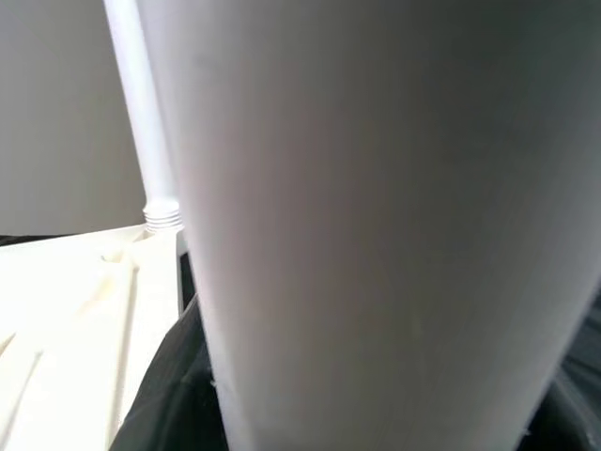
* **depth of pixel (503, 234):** 51 millimeters
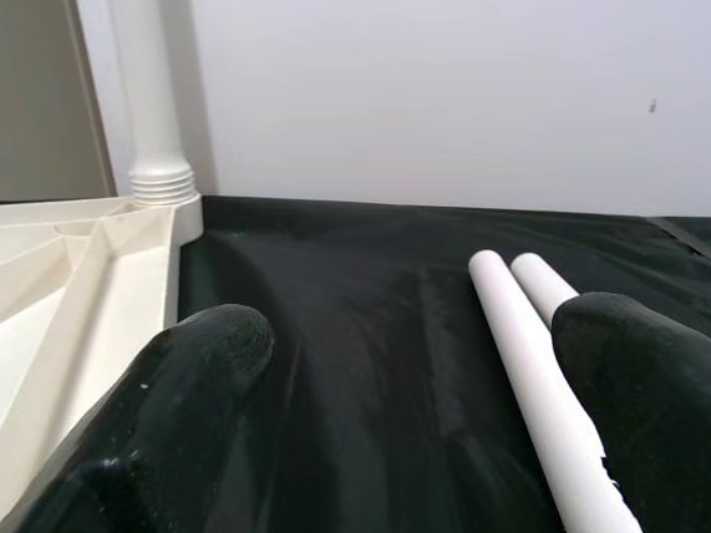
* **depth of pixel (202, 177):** 509 millimeters
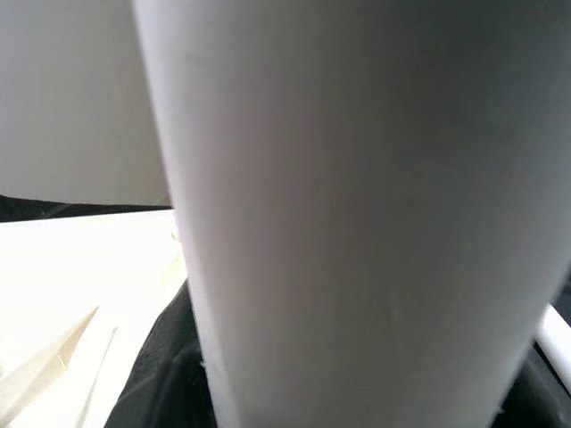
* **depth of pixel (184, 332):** 65 millimeters
